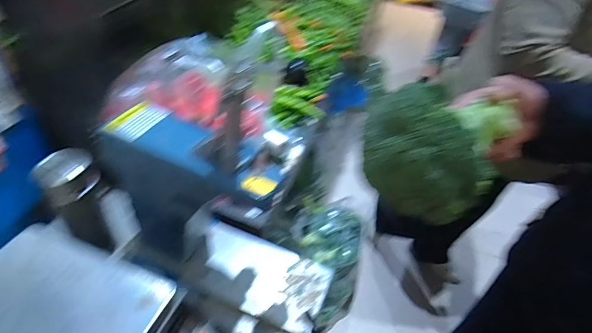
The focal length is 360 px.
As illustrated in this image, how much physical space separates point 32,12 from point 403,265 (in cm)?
174.1

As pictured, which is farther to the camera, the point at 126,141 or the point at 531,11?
the point at 531,11

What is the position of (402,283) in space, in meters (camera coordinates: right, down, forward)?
(0.520, 0.572, 1.746)

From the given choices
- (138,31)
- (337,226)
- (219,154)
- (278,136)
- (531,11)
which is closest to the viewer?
(219,154)

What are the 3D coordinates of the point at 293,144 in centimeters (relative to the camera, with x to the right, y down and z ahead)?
(-0.6, -6.4, 103.3)

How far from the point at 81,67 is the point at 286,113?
0.61m

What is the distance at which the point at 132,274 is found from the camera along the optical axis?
50.6cm

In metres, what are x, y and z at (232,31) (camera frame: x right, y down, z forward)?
(-0.244, -0.520, 1.378)

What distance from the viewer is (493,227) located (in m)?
1.51

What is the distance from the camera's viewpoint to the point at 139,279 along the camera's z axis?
50.1 cm

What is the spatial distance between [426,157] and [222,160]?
0.28m

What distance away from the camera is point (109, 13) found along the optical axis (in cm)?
106.1

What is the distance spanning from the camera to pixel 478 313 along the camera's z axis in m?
0.79

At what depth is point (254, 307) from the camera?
0.67 m

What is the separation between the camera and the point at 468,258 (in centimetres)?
169.5

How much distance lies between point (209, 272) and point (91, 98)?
2.323 ft

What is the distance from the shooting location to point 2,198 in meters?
0.68

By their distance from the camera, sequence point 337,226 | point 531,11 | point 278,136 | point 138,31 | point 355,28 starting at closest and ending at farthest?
1. point 531,11
2. point 278,136
3. point 138,31
4. point 337,226
5. point 355,28

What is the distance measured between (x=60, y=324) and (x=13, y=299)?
0.317 feet

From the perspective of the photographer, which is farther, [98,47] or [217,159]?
[98,47]

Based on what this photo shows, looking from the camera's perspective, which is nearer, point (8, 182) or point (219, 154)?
point (219, 154)

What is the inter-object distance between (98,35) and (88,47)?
4.7 cm

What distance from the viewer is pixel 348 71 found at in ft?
8.78
